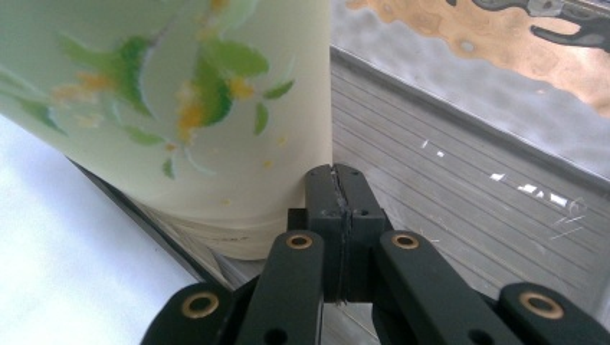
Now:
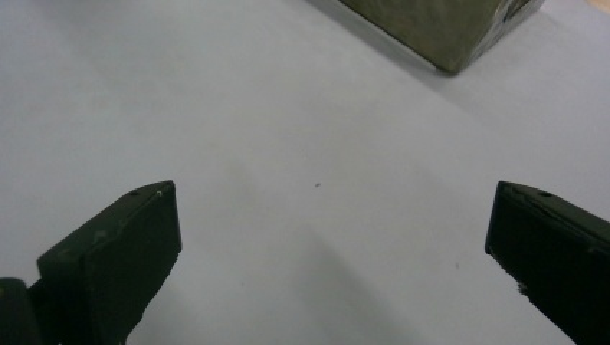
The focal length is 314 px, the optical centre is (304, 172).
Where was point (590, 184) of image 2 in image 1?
out of view
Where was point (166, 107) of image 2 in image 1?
out of view
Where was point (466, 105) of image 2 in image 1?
out of view
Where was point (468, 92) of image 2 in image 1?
out of view
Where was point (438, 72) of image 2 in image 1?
out of view
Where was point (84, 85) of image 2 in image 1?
out of view
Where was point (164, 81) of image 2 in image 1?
out of view
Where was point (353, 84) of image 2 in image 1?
out of view
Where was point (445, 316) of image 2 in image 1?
out of view
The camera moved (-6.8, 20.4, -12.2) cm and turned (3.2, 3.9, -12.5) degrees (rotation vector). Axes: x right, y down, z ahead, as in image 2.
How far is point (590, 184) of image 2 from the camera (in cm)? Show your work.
Match in image 1: out of view, so can't triangulate
Depth by eye ≈ 19.1 cm
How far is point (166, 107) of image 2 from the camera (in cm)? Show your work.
Match in image 1: out of view, so can't triangulate
Depth by eye ≈ 19.6 cm
